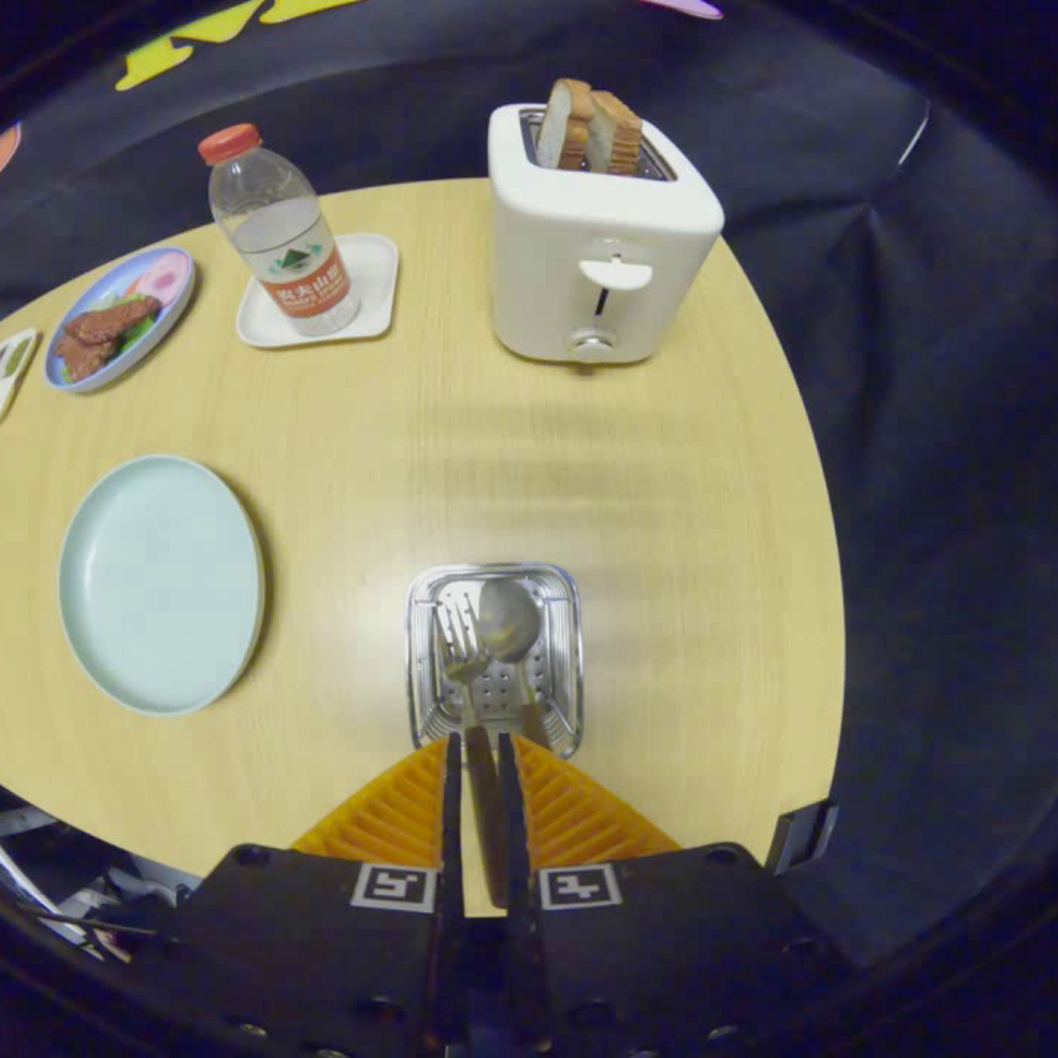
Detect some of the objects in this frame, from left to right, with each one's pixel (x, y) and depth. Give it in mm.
1. light blue plate: [160, 573], 292 mm
2. blue food plate: [169, 272], 329 mm
3. white square plate: [371, 260], 343 mm
4. white toaster: [587, 266], 195 mm

